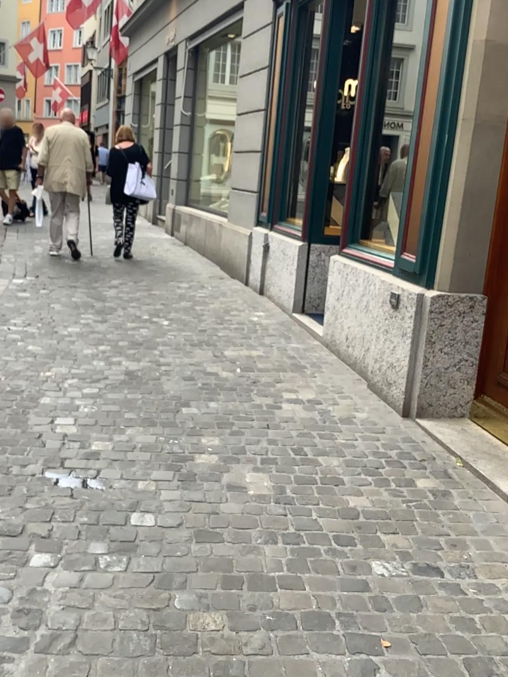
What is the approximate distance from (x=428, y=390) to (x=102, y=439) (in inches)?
67.6

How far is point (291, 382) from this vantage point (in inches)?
185

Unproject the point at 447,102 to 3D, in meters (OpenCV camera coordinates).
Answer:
(0.98, -1.20, 4.08)

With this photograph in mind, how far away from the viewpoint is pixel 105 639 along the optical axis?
220 cm

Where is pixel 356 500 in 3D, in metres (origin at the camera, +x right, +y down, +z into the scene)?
(0.40, 0.64, 3.23)

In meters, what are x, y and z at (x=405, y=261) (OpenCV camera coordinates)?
(0.82, -0.42, 4.41)

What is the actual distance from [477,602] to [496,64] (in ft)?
8.57

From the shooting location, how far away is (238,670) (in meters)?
2.12

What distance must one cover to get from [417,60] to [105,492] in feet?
9.31

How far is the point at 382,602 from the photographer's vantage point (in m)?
2.49

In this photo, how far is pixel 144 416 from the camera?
396 centimetres

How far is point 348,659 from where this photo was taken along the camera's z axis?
2.20 meters

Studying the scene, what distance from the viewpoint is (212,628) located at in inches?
90.0

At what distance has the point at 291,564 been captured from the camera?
2680mm

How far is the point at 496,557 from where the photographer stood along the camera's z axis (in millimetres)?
2829

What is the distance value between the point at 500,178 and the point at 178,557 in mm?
2519
